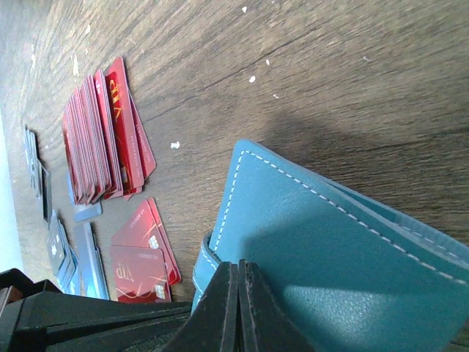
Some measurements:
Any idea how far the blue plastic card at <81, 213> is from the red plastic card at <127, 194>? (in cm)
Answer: Around 11.0cm.
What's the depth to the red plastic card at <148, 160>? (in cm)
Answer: Around 17.6cm.
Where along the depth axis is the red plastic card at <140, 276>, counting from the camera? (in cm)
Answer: Around 19.8cm.
